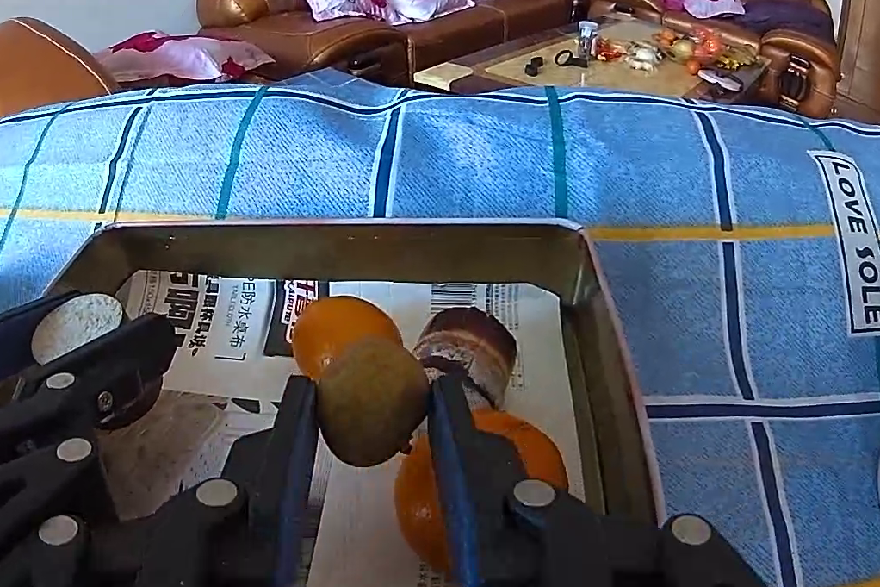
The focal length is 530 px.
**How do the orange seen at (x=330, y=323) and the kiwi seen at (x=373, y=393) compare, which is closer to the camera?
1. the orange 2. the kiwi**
2

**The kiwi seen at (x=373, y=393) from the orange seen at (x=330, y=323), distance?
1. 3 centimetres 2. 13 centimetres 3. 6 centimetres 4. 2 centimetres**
3

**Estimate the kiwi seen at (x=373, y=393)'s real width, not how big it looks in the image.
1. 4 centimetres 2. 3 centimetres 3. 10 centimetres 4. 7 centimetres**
2

